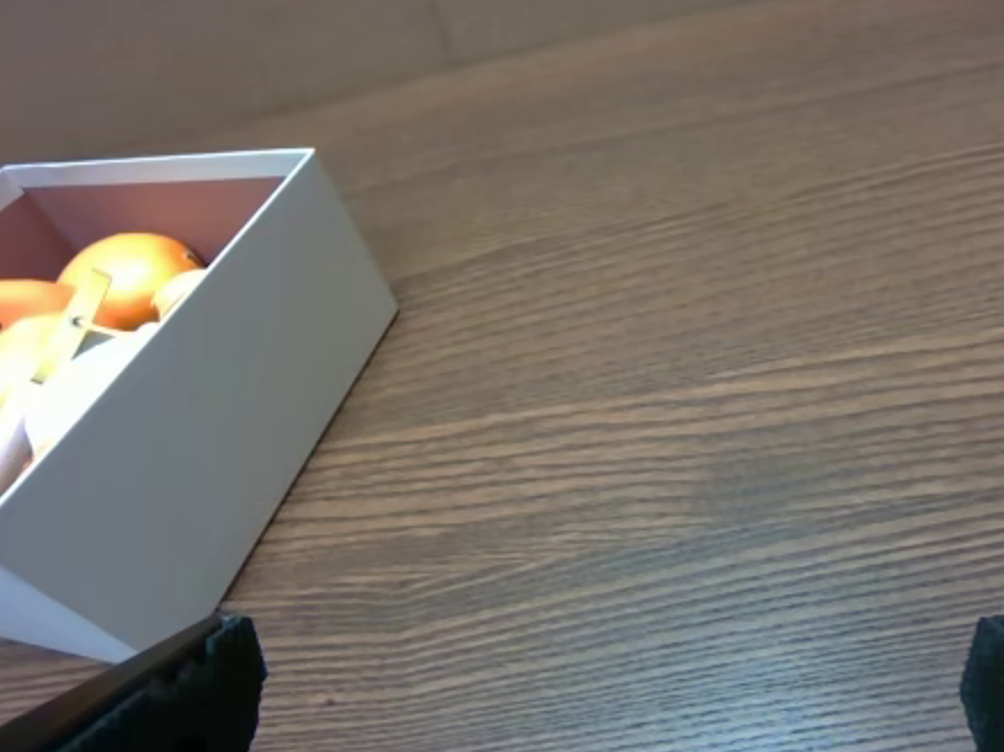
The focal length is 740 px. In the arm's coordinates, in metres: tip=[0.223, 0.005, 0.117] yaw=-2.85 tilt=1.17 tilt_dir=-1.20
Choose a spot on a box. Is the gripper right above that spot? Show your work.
Box: pixel (101, 554)
Going straight down, the gripper lands: below the picture
Error right in the picture ≈ -0.171 m
Error up in the picture ≈ 0.074 m
Picture right, in the arm's axes = (cos(yaw), sin(yaw)) = (cos(-2.85), sin(-2.85)) = (-0.958, -0.287)
Picture up, in the arm's axes = (-sin(yaw), cos(yaw)) = (0.287, -0.958)
Move = error right * picture right + error up * picture up = -0.171 * (-0.958, -0.287) + 0.074 * (0.287, -0.958) = (0.185, -0.022) m
Goal = tip + move = (0.223, 0.005) + (0.185, -0.022) = (0.408, -0.017) m
Distance to move = sqrt(0.185^2 + (-0.022)^2) = 0.186 m
Lined up (within 0.02 m)? 0.186 >= 0.02, so no
